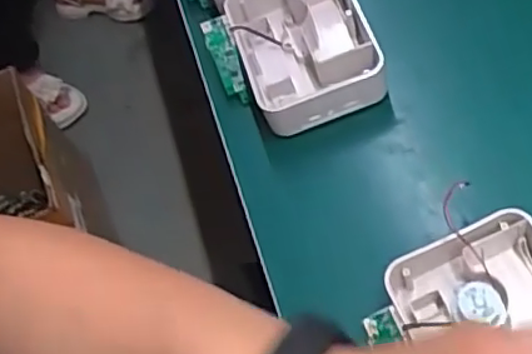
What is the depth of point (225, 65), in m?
0.560
